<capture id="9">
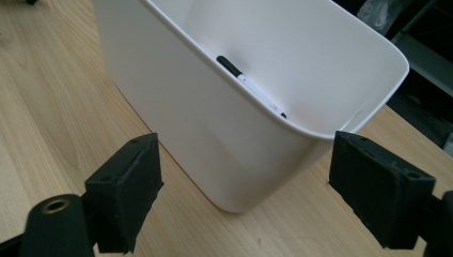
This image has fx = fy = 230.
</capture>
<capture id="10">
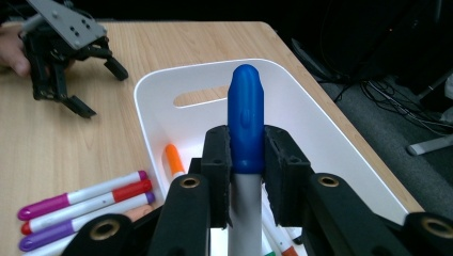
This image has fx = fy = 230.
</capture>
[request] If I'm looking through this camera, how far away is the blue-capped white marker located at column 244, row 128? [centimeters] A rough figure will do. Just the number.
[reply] 10
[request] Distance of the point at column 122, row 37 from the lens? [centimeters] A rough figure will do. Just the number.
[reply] 48
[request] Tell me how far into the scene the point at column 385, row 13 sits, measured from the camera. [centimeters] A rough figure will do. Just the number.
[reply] 130
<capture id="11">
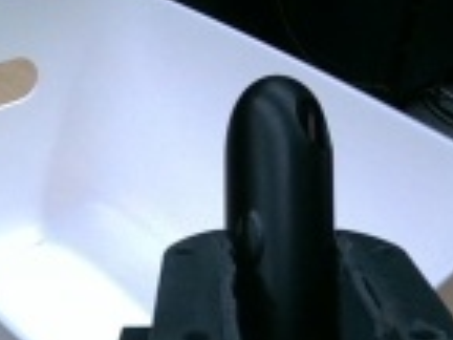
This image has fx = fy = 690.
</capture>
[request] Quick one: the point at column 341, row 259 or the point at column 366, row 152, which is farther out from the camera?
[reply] point at column 366, row 152
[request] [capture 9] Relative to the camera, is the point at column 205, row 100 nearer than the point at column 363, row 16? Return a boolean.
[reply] true
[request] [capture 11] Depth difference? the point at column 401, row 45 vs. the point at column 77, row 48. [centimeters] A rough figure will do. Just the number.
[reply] 143
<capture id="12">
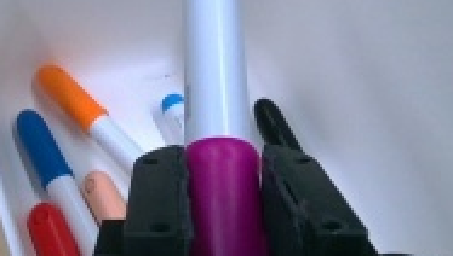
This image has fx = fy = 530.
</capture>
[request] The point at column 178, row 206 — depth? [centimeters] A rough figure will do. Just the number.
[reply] 8
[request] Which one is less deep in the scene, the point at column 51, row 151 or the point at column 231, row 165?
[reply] point at column 231, row 165
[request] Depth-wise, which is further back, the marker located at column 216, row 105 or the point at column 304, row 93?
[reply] point at column 304, row 93
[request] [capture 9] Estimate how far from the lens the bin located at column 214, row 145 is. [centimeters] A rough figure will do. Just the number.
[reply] 17
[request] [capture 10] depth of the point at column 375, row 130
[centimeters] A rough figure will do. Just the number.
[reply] 153
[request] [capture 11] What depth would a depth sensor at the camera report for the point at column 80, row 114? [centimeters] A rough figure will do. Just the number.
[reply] 40
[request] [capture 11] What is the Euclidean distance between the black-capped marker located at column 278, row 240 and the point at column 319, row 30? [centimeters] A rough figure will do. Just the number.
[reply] 185
